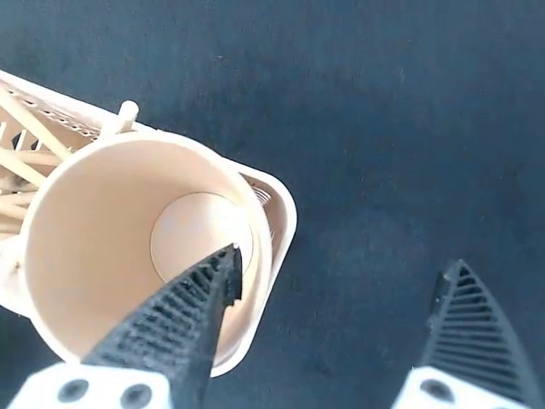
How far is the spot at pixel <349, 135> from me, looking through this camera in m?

Approximately 0.30 m.

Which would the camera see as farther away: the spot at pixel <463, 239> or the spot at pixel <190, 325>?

Probably the spot at pixel <463, 239>.

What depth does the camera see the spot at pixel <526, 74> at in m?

0.31 m from the camera.

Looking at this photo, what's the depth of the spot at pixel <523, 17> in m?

The depth is 0.31 m.

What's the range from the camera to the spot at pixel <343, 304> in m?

Maybe 0.30 m.

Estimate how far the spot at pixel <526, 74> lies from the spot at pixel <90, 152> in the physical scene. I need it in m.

That's roughly 0.33 m.

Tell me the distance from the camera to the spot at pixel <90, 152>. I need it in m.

It's roughly 0.12 m from the lens.

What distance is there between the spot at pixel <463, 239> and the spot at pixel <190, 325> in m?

Roughly 0.26 m.

